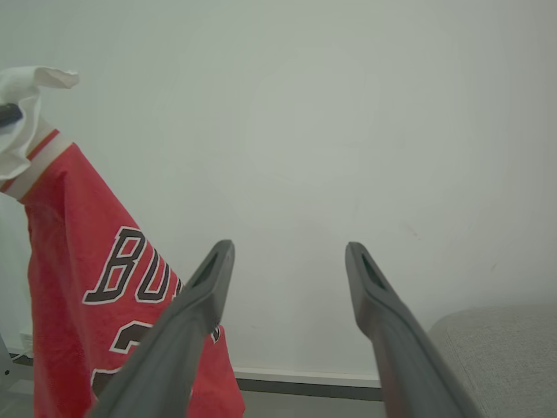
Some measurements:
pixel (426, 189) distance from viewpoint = 20.7 in
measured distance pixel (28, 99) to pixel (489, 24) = 24.1 in
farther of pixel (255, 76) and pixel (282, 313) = pixel (282, 313)
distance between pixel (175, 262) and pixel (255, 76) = 17.9 in
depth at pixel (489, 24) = 17.6 in
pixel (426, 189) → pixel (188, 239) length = 20.7 in
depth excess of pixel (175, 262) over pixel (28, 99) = 19.5 in
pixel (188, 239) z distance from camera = 26.3 in
